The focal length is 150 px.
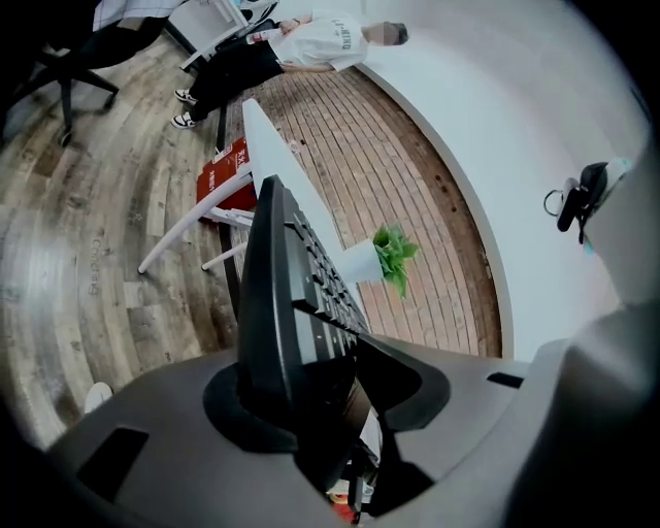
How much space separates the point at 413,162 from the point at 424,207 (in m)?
0.290

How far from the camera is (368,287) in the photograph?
73.3cm

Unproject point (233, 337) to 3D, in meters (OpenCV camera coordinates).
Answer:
(-0.571, 0.467, 0.783)

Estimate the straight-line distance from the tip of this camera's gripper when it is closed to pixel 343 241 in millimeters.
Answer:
690

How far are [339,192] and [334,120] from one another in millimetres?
624

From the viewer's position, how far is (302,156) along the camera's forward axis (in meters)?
0.894

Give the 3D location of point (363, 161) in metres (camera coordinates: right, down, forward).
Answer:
(0.199, -0.573, 0.799)

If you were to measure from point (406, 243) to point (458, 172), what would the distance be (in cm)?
66.6

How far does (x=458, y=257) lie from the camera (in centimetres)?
64.5

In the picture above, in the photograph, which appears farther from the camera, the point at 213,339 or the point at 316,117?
the point at 316,117

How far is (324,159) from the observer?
0.856 meters

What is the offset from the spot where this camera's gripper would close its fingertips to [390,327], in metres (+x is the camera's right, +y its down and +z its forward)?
(0.289, 0.276, 0.580)

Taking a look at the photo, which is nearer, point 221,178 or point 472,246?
point 472,246

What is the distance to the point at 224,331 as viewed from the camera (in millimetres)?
747

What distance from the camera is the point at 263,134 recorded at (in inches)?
6.79

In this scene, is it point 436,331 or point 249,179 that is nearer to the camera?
point 249,179

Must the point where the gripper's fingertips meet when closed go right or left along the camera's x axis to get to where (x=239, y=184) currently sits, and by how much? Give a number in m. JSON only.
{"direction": "left", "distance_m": 0.188}

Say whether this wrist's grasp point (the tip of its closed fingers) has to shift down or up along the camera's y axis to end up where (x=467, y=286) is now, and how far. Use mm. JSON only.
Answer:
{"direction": "down", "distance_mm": 79}

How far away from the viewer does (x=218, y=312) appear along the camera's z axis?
759 millimetres

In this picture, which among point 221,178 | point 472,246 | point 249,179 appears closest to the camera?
point 249,179

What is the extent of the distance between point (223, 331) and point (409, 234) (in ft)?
3.753

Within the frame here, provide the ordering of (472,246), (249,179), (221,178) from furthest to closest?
(221,178), (472,246), (249,179)

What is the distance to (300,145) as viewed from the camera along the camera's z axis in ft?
2.545

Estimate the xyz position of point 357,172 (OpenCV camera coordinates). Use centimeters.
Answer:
(15.9, -49.4, 80.1)

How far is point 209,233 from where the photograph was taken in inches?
34.11

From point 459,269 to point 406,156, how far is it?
2.263ft

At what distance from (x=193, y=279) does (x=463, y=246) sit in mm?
1435
